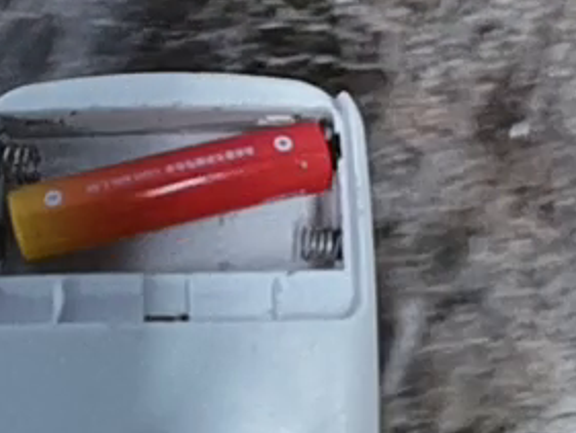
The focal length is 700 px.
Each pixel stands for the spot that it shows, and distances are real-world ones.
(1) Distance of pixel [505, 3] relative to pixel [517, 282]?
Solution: 46 mm
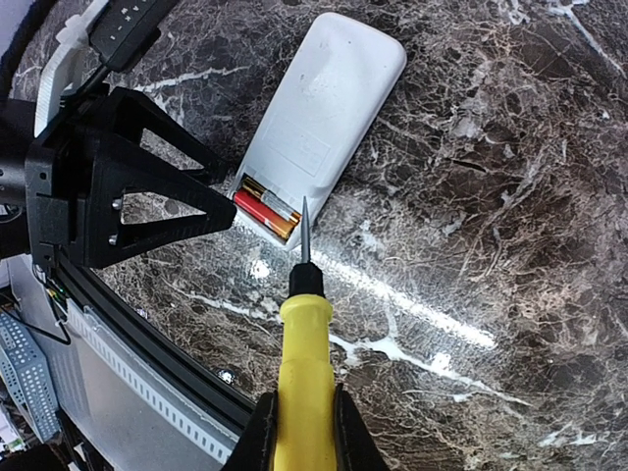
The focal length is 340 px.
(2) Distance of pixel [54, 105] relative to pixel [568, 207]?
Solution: 249 mm
